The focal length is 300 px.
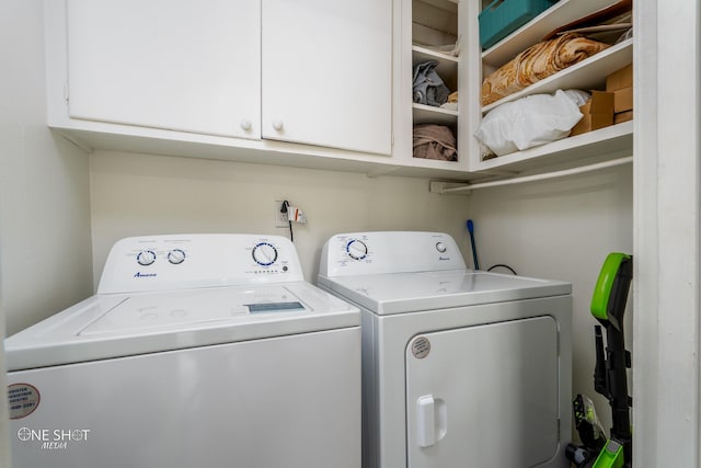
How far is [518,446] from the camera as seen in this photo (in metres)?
1.01

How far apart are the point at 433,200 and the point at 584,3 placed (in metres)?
1.04

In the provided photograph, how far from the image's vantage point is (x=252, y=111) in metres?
1.09

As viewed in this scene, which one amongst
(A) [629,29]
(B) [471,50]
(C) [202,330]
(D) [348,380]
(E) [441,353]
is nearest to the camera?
(C) [202,330]

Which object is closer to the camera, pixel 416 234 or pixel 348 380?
pixel 348 380

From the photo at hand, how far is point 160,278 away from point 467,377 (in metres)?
1.06

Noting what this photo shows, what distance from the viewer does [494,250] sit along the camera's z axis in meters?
1.80

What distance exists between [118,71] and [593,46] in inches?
63.7

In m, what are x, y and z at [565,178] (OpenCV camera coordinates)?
(1.03, -0.27, 1.43)

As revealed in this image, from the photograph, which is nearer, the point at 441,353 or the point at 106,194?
the point at 441,353

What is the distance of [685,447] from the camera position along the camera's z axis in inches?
22.7

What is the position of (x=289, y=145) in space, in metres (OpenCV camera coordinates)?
(-0.24, -0.34, 1.16)

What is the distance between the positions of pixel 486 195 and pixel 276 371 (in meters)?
1.64

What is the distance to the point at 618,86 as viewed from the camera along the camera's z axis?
107 cm

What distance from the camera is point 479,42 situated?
1.49m

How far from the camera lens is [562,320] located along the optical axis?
1074mm

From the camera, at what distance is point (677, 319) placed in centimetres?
59

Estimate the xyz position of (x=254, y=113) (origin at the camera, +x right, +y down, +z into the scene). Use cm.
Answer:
(-35, -44, 109)

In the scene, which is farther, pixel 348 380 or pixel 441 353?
pixel 441 353

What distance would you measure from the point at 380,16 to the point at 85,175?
1.35 m

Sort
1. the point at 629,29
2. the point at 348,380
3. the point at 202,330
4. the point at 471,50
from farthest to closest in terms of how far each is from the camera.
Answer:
the point at 471,50 → the point at 629,29 → the point at 348,380 → the point at 202,330

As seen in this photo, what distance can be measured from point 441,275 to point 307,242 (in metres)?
0.67

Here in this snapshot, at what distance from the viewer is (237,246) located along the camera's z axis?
1.18 meters
